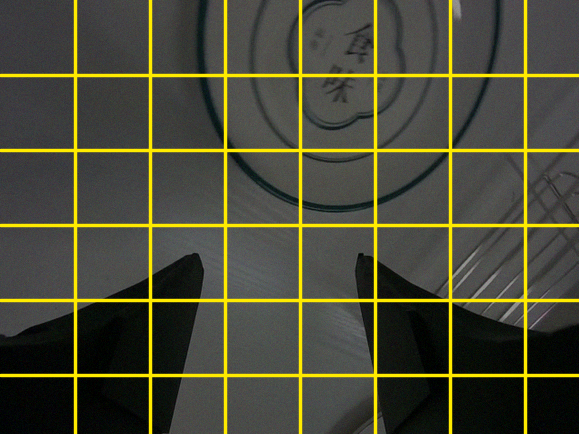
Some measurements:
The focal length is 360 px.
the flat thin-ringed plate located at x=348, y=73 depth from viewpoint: 8.0 inches
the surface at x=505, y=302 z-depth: 14.5 inches
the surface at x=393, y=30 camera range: 8.0 inches
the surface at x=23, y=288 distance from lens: 7.7 inches
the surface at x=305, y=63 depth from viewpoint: 7.6 inches
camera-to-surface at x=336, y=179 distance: 9.1 inches
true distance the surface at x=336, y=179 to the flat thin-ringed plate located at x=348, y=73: 2.5 inches
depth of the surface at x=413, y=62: 8.5 inches
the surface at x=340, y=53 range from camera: 7.8 inches
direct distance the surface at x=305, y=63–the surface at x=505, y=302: 12.9 inches
